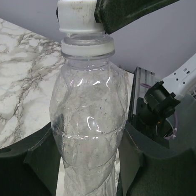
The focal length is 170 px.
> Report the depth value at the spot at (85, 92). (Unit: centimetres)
Close to 9.3 cm.
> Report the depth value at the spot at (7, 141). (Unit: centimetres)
The camera is 37.4 cm from the spot at (7, 141).
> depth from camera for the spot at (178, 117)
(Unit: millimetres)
Its depth is about 617 mm.
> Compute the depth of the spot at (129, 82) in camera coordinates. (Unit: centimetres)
68.1 cm or so.
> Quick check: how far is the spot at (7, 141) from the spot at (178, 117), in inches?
About 22.3 in apart.
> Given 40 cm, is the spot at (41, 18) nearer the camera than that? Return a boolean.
false
